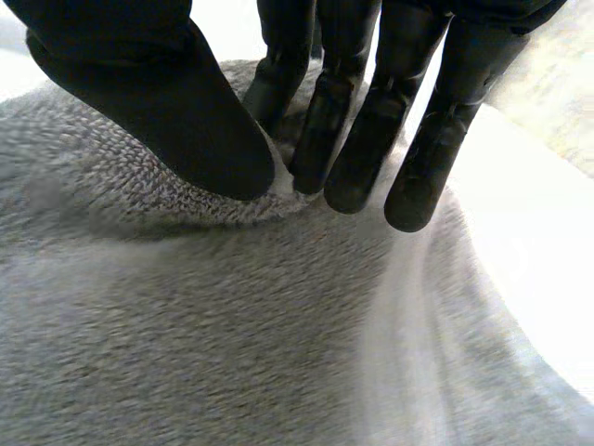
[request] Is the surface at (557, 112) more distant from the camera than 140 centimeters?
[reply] nope
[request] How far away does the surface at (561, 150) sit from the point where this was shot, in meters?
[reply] Roughly 0.667 meters from the viewpoint.
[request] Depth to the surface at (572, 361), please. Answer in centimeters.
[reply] Estimated at 24.0 centimeters.
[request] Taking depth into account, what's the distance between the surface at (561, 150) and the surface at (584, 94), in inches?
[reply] Around 4.0 inches, point to point.
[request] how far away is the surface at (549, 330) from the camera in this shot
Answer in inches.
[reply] Maybe 10.2 inches.
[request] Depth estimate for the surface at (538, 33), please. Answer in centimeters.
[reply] Its depth is about 73.1 centimeters.
